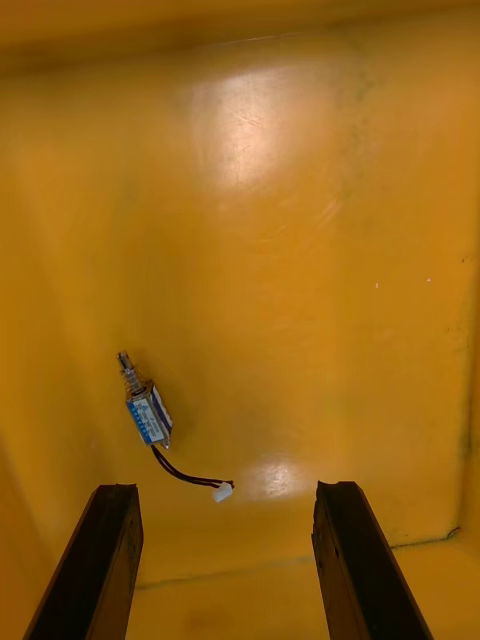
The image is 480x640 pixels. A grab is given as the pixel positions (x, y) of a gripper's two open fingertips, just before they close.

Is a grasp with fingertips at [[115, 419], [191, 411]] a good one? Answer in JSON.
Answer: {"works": true}

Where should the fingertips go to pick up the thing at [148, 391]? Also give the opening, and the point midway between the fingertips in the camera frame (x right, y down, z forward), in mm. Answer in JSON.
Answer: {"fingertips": [[113, 409], [178, 389]], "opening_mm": 37, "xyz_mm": [-45, 48, 209]}

